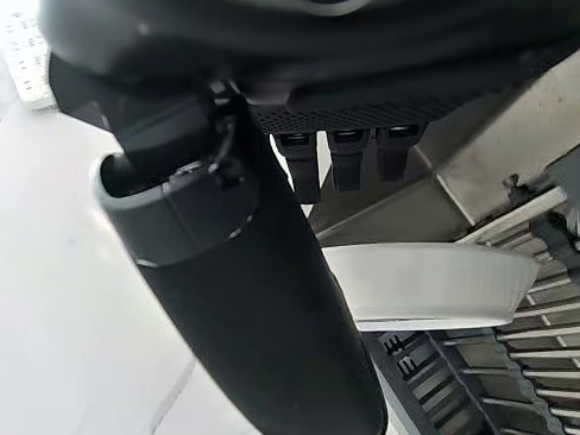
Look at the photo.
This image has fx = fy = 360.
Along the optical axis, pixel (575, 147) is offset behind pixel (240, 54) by 11.4 centimetres.
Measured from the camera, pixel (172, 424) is 44.7 centimetres away.
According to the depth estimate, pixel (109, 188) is 6.3 centimetres from the camera.
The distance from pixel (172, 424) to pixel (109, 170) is 48.1 centimetres.
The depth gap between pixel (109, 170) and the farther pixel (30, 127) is 48.9 centimetres.
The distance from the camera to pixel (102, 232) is 51.3 centimetres.
